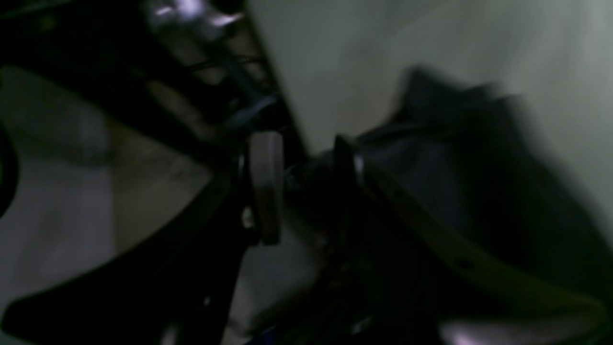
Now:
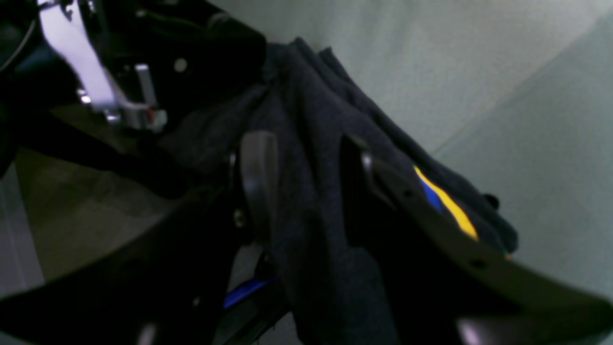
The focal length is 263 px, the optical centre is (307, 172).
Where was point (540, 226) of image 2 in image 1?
out of view
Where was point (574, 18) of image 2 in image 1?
out of view
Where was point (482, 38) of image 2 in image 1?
out of view
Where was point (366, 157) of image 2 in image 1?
on the gripper
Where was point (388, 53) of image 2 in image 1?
[574, 112]
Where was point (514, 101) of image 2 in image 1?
out of view
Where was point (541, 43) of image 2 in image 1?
out of view
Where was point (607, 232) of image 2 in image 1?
out of view
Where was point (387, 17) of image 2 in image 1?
[577, 65]
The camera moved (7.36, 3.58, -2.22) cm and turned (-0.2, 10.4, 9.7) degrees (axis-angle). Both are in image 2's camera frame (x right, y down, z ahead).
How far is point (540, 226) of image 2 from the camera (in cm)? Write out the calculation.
In image 1: out of view, so can't triangulate
Estimated depth ≈ 19.6 cm
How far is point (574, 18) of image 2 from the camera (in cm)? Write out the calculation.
In image 1: out of view, so can't triangulate
Estimated depth ≈ 22.5 cm
